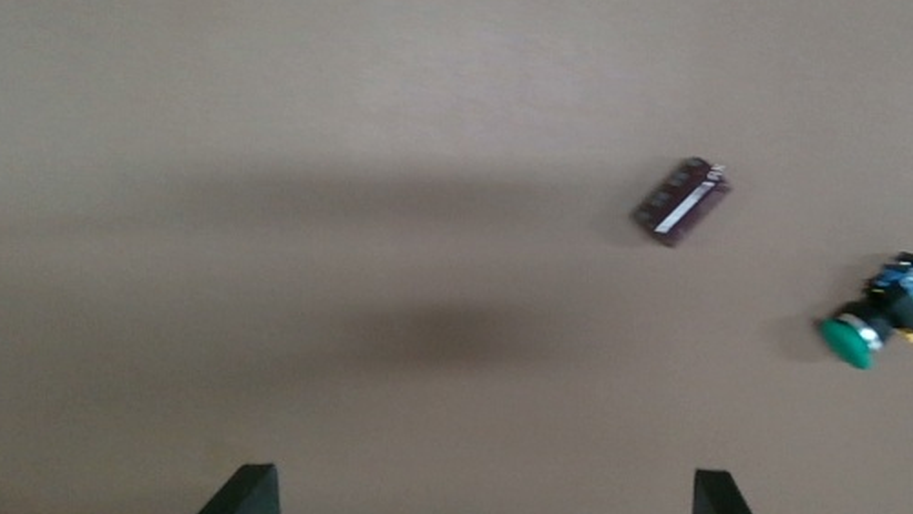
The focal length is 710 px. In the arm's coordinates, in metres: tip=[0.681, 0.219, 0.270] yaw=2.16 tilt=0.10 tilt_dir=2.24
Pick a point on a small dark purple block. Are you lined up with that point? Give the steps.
Small dark purple block: at (698, 186)
Spot straight below the gripper: (474, 277)
Gap right in the image ~ 0.132 m
Gap up in the image ~ 0.055 m
Image right, in the arm's axes = (cos(yaw), sin(yaw)) = (cos(2.16), sin(2.16)) = (-0.556, 0.831)
Image up, in the arm's axes = (-sin(yaw), cos(yaw)) = (-0.831, -0.556)
Move = gap right * image right + gap up * image up = 0.132 * (-0.556, 0.831) + 0.055 * (-0.831, -0.556) = (-0.119, 0.079) m
New position = tip + move = (0.681, 0.219) + (-0.119, 0.079) = (0.562, 0.298) m
Length of the move = sqrt((-0.119)**2 + 0.079**2) = 0.143 m
Lined up (within 0.02 m)? 0.143 >= 0.02, so no
